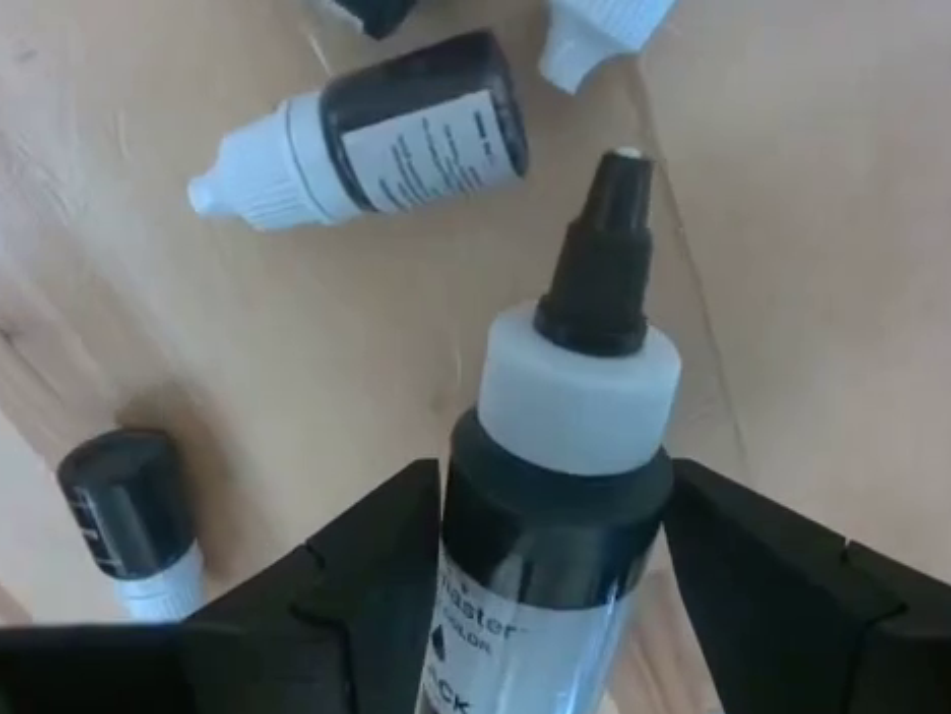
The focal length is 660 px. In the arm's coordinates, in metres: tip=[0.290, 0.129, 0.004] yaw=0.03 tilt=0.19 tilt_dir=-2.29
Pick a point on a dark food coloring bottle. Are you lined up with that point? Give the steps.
Dark food coloring bottle: pixel (561, 470)
Where the gripper would land: (553, 483)
Gap right in the picture ≈ 0.001 m
Gap up in the picture ≈ 0.016 m
Picture right, in the arm's axes = (cos(yaw), sin(yaw)) = (cos(0.03), sin(0.03)) = (1.000, 0.030)
Picture up, in the arm's axes = (-sin(yaw), cos(yaw)) = (-0.030, 1.000)
Move = gap right × picture right + gap up × picture up = 0.001 × (1.000, 0.030) + 0.016 × (-0.030, 1.000) = (0.001, 0.016) m
New position = tip + move = (0.290, 0.129) + (0.001, 0.016) = (0.291, 0.145) m
Distance to move = √(0.001² + 0.016²) = 0.016 m
Lined up (within 0.02 m)? 0.016 < 0.02, so yes
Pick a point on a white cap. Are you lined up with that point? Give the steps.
White cap: pixel (273, 184)
Where the gripper would land: (553, 483)
Gap right in the picture ≈ -0.040 m
Gap up in the picture ≈ 0.048 m
Picture right, in the arm's axes = (cos(yaw), sin(yaw)) = (cos(0.03), sin(0.03)) = (1.000, 0.030)
Picture up, in the arm's axes = (-sin(yaw), cos(yaw)) = (-0.030, 1.000)
Move = gap right × picture right + gap up × picture up = -0.040 × (1.000, 0.030) + 0.048 × (-0.030, 1.000) = (-0.041, 0.047) m
New position = tip + move = (0.290, 0.129) + (-0.041, 0.047) = (0.249, 0.176) m
Distance to move = √((-0.041)² + 0.047²) = 0.062 m
Lined up (within 0.02 m)? 0.062 ≥ 0.02, so no
